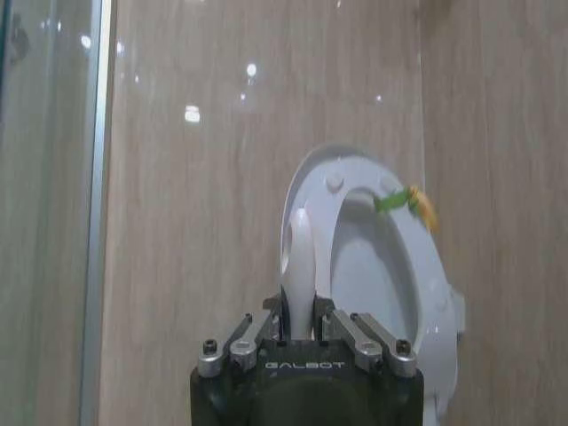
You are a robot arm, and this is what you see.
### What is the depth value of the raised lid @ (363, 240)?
Approximately 70.8 centimeters.

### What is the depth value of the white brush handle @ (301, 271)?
Approximately 18.1 centimeters.

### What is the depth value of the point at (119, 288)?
Approximately 79.4 centimeters.

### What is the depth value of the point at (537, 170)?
Approximately 75.1 centimeters.

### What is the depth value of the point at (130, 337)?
Approximately 78.9 centimeters.

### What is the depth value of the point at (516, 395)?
Approximately 79.2 centimeters.

